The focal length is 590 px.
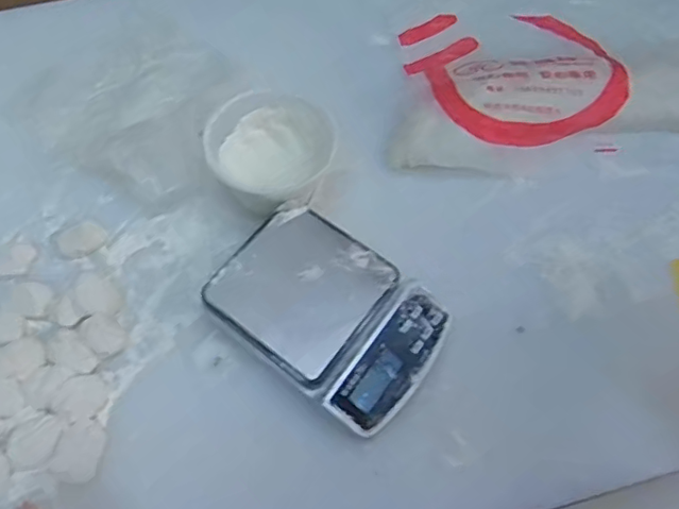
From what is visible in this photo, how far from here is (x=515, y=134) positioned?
0.710m

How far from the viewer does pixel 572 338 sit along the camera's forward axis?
65.7 centimetres

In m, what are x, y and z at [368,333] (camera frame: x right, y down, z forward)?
(0.026, 0.075, 0.587)

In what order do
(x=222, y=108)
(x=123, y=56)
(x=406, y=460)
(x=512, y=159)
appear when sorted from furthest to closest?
(x=123, y=56), (x=512, y=159), (x=222, y=108), (x=406, y=460)

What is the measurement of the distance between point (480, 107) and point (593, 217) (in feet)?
0.592

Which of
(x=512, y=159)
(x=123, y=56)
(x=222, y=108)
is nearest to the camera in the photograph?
(x=222, y=108)

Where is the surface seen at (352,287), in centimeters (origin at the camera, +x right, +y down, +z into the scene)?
(1.1, 3.2, 60.1)

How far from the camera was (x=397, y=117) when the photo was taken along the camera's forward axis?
0.711m

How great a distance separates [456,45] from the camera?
0.831 m

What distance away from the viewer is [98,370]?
58.4 centimetres

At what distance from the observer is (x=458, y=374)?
0.615m

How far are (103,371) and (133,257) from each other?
0.414 ft

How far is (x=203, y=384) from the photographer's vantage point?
59.5cm

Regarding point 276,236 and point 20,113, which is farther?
point 20,113

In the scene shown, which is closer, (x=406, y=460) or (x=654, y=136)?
(x=406, y=460)

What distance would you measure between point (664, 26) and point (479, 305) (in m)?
0.549

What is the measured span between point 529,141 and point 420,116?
0.135 metres

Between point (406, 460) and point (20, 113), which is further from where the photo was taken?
point (20, 113)

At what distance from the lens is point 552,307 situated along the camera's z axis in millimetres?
666

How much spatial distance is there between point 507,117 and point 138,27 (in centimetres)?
51.2

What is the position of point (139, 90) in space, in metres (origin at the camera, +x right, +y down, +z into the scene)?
(-0.262, -0.214, 0.743)

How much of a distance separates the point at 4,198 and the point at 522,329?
60.0 centimetres

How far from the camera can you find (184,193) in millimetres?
661
